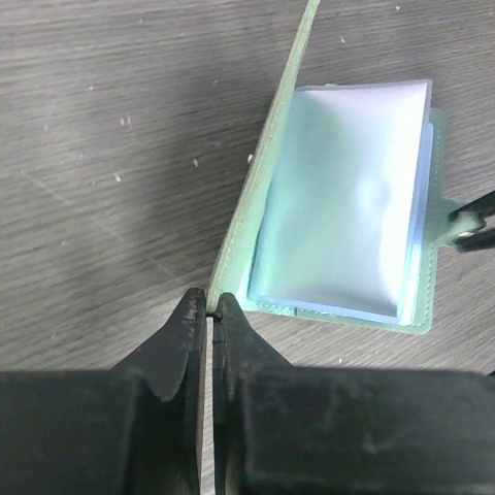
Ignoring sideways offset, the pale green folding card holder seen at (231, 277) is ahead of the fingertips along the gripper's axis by 0.7 cm.
